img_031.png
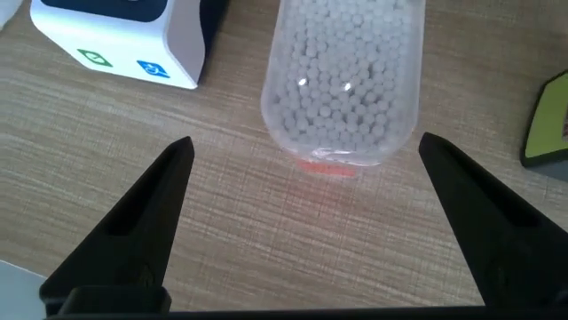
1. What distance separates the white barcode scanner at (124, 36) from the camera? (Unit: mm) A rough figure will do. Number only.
164
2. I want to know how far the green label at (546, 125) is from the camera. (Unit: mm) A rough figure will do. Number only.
169
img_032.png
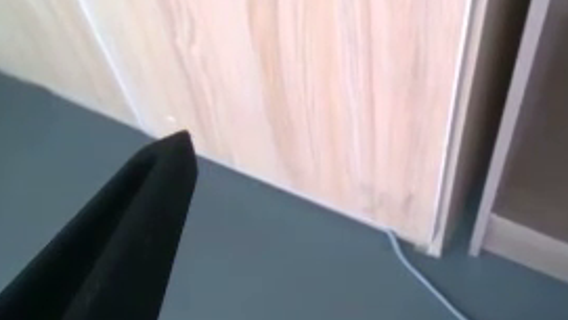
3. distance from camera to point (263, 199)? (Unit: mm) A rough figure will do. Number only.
1094
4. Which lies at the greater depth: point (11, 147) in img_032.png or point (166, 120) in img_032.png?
point (11, 147) in img_032.png
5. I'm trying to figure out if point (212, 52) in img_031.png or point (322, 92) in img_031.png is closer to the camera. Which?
point (322, 92) in img_031.png
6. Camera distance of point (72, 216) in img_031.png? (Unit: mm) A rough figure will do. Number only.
214
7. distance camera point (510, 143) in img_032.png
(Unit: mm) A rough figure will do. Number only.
752
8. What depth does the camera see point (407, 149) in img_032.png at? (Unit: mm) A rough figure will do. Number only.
746
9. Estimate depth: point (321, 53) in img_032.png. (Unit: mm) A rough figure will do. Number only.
682
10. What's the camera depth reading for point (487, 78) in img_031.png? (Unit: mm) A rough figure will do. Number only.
194
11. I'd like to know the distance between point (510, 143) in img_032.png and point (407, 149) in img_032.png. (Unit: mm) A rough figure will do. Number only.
120
